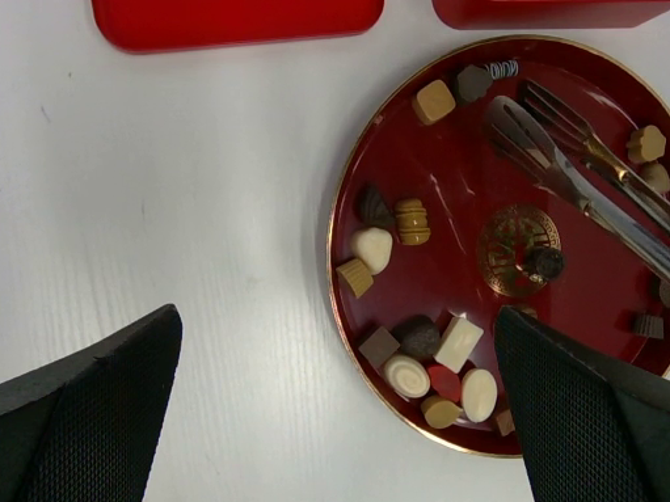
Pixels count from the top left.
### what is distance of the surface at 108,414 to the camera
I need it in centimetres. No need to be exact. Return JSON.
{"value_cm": 10}

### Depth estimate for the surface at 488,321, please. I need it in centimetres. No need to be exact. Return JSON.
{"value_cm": 38}

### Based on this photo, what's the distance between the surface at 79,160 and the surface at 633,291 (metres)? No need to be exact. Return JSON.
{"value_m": 0.42}

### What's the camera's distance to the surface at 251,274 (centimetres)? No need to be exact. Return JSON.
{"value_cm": 35}

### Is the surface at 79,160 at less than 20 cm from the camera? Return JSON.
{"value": false}

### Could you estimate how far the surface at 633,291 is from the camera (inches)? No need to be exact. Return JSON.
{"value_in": 16}

